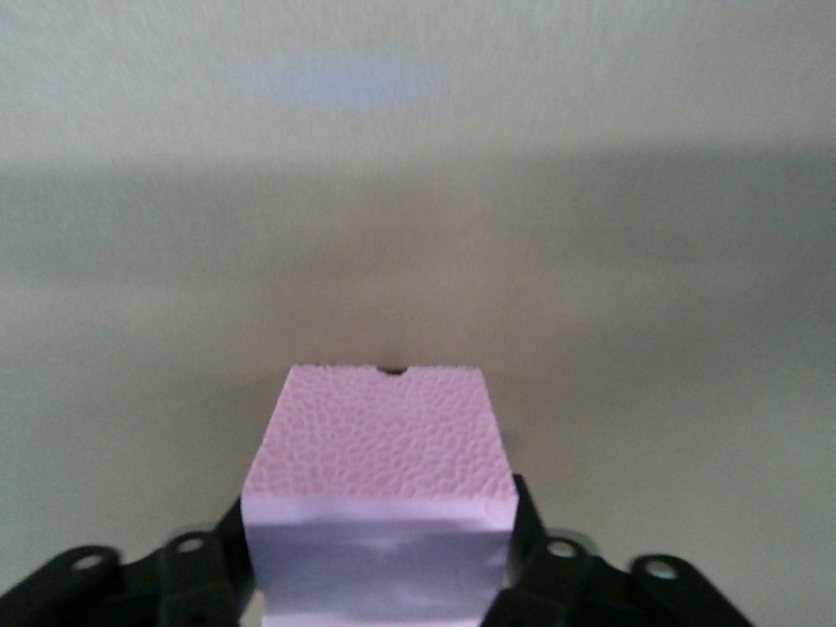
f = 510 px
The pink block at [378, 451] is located 0.052 m from the end effector's fingertips.
